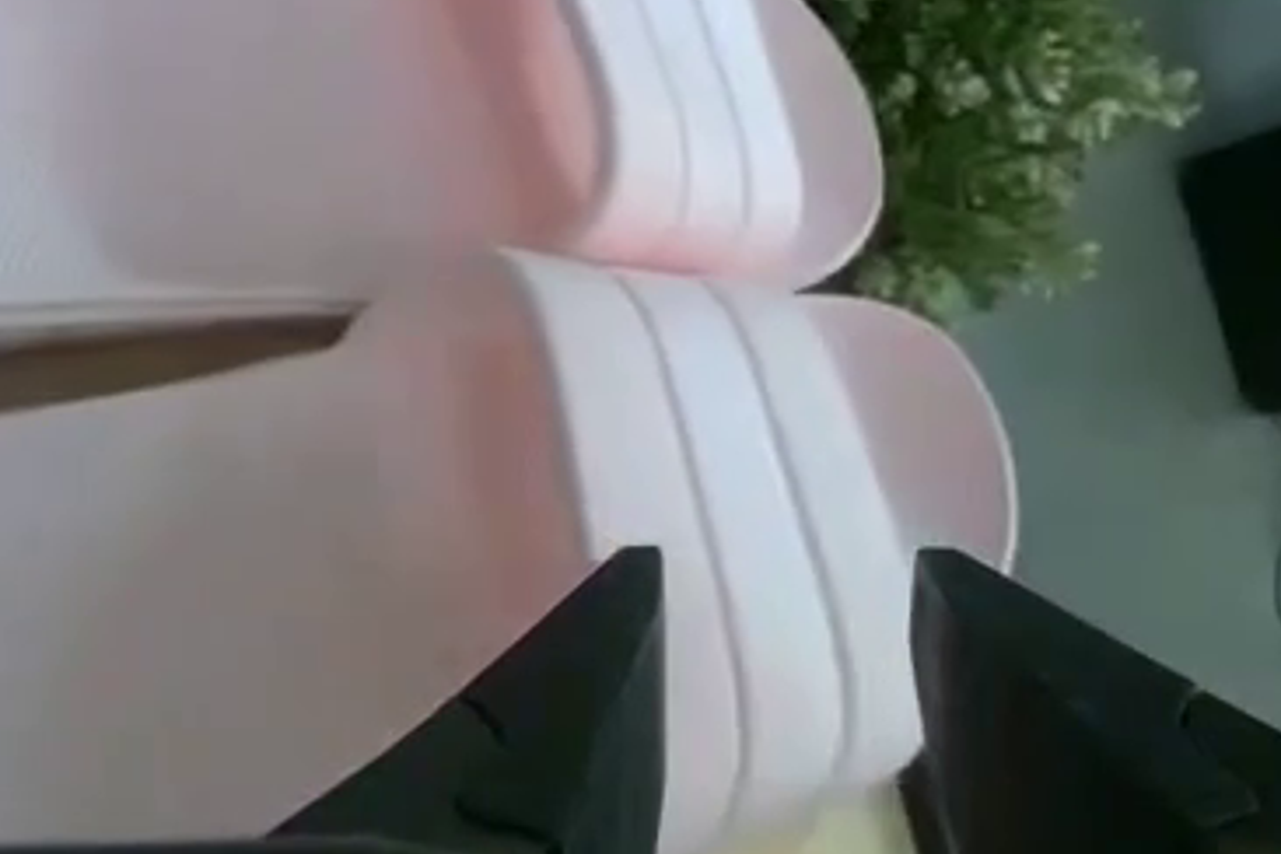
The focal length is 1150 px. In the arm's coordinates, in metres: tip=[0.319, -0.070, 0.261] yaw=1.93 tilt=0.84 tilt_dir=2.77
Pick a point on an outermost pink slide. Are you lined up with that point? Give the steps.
Outermost pink slide: pixel (295, 600)
Going straight down, the gripper lands at: (336, 629)
Gap right in the picture ≈ -0.006 m
Gap up in the picture ≈ 0.006 m
Picture right, in the arm's axes = (cos(yaw), sin(yaw)) = (cos(1.93), sin(1.93)) = (-0.352, 0.936)
Picture up, in the arm's axes = (-sin(yaw), cos(yaw)) = (-0.936, -0.352)
Move = gap right × picture right + gap up × picture up = -0.006 × (-0.352, 0.936) + 0.006 × (-0.936, -0.352) = (-0.004, -0.008) m
Goal = tip + move = (0.319, -0.070) + (-0.004, -0.008) = (0.315, -0.078) m
Distance to move = √((-0.004)² + (-0.008)²) = 0.009 m
Lined up (within 0.02 m)? 0.009 < 0.02, so yes
